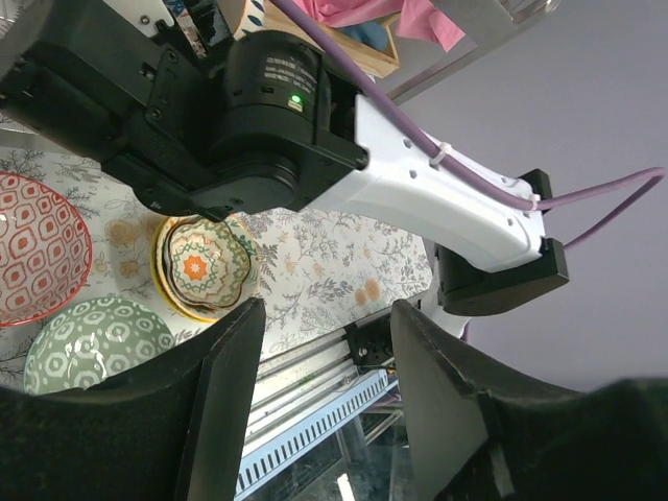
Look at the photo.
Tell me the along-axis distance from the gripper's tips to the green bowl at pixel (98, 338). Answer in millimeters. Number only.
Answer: 93
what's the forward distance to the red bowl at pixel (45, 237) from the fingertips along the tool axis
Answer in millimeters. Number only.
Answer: 153
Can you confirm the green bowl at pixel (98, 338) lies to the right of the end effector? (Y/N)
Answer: N
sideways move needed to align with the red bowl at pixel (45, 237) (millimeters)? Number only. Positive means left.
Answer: +246
